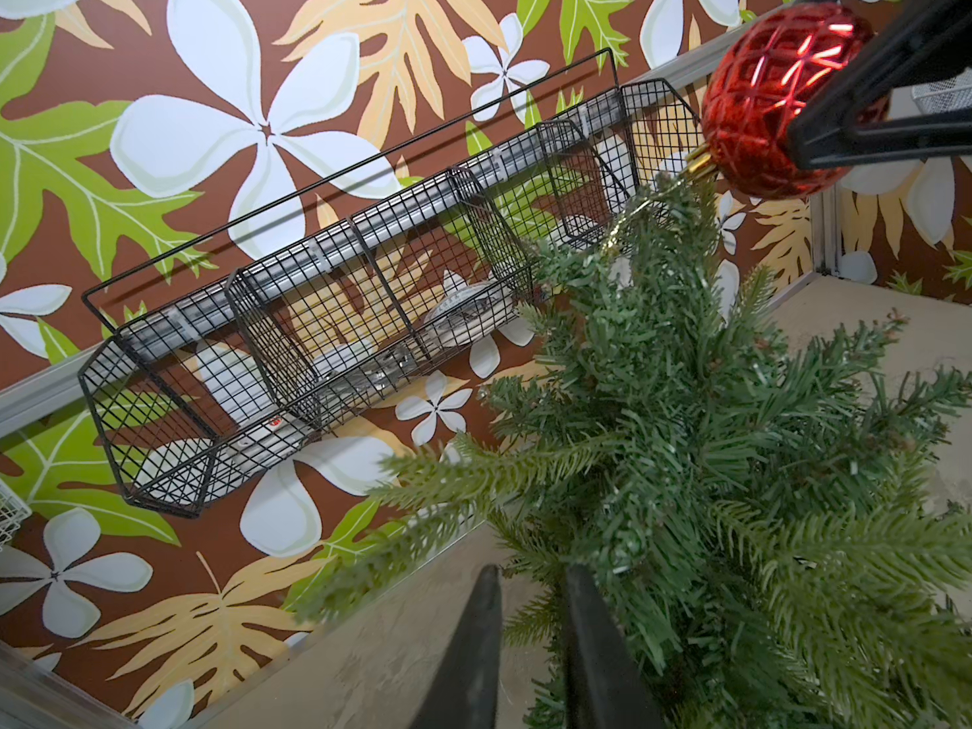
Q1. If you cut the picture in two and binned the half with the tree, which half, left or right, did you bin?
a. right
b. left
A1. a

Q2. If the tree switched sides relative to the gripper, would it end up on the camera's left?
a. no
b. yes
A2. b

Q3. If the robot shifts sideways to the camera's right, does it go away from or toward the red bauble?
a. away from
b. toward
A3. b

